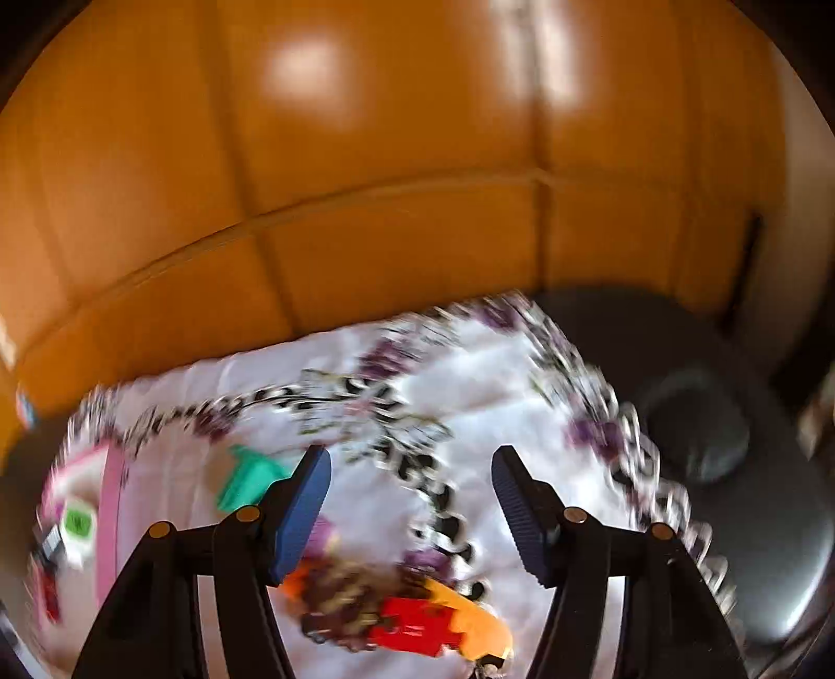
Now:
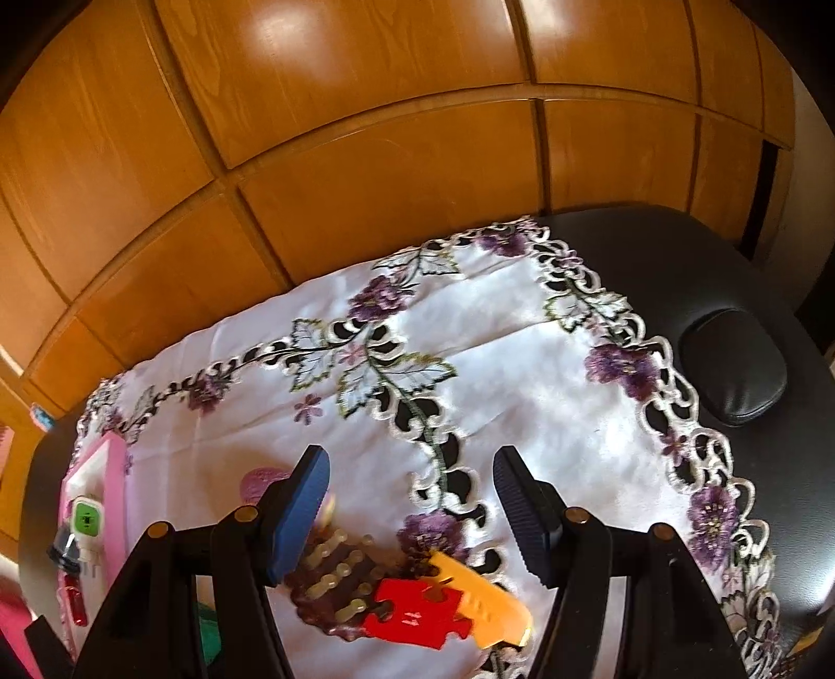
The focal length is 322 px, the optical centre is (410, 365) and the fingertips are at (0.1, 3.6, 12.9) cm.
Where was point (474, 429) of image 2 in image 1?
[465, 481]
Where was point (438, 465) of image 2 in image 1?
[432, 509]
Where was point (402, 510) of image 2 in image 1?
[399, 545]
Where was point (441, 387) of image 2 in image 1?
[438, 445]
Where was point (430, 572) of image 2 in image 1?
[425, 595]
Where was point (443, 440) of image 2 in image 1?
[437, 489]
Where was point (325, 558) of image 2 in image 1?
[336, 578]
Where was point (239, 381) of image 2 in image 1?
[247, 418]
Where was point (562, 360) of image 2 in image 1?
[543, 427]
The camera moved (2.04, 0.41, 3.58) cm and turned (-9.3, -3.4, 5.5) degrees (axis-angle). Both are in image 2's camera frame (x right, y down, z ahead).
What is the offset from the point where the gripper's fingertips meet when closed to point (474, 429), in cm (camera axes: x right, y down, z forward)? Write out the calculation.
Same point in image 1: (465, 481)
Lens distortion: too large to triangulate
Depth ≈ 20.9 cm
Right of the camera ≈ 4.3 cm
Down from the camera ≈ 4.2 cm
From the fingertips = (right, down, depth) - fingertips = (4.3, 4.2, 20.9) - (0.1, 3.6, 12.9) = (4.2, 0.6, 8.0) cm
If I closed now, would that point be between the fingertips? no
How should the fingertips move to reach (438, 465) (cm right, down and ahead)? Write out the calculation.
Same point in image 1: (432, 509)
Lens distortion: too large to triangulate
Depth ≈ 19.9 cm
Right of the camera ≈ 1.8 cm
Down from the camera ≈ 6.4 cm
From the fingertips = (right, down, depth) - fingertips = (1.8, 6.4, 19.9) - (0.1, 3.6, 12.9) = (1.7, 2.8, 7.0) cm
If I closed now, would that point be between the fingertips? no
